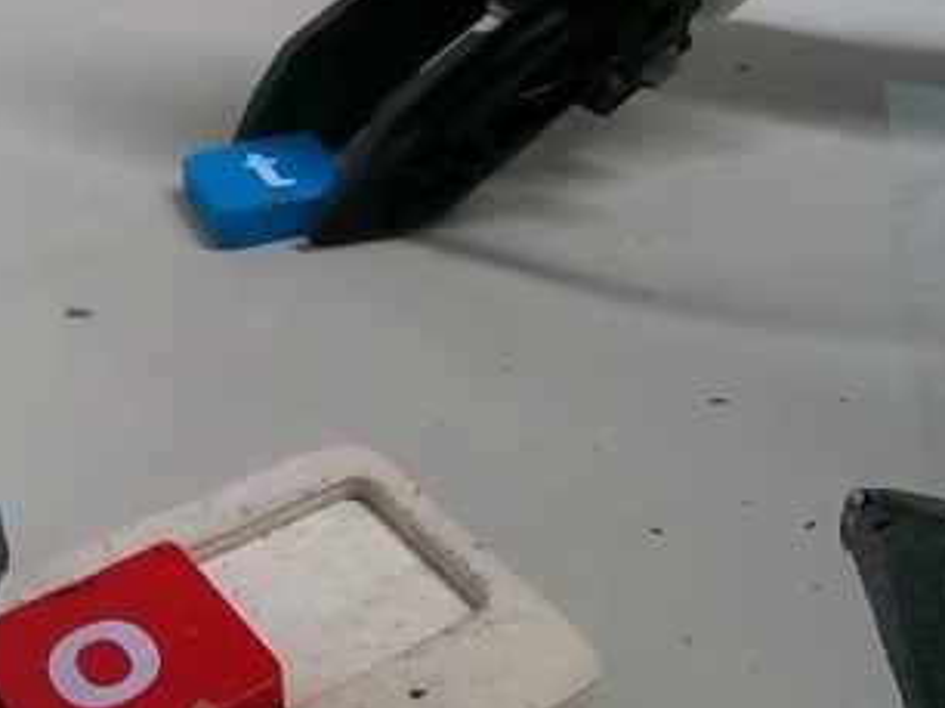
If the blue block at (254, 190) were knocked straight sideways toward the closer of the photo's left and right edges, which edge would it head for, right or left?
left

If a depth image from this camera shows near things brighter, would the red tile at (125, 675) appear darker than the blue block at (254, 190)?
no

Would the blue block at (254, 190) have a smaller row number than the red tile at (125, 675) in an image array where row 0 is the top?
yes

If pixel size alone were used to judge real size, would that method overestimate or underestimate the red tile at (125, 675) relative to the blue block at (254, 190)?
overestimate

